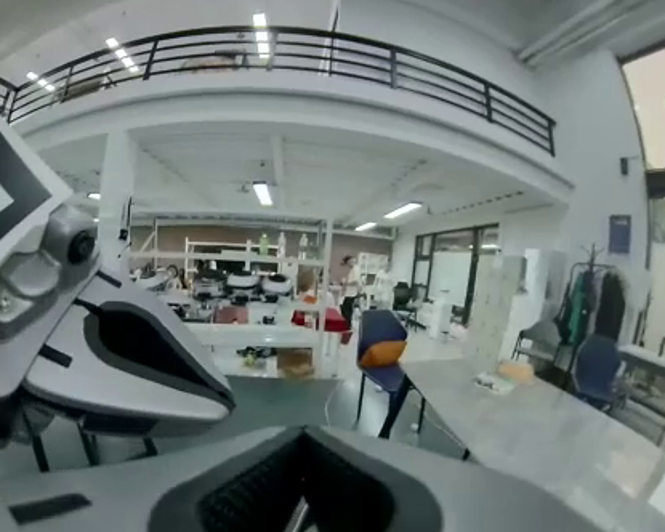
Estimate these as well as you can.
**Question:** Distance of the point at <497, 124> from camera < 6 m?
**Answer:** yes

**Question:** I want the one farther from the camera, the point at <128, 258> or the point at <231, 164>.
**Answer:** the point at <231, 164>

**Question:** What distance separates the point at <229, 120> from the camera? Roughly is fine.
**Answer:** 1.9 m

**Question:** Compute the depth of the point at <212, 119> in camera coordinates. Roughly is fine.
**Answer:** 1.9 m

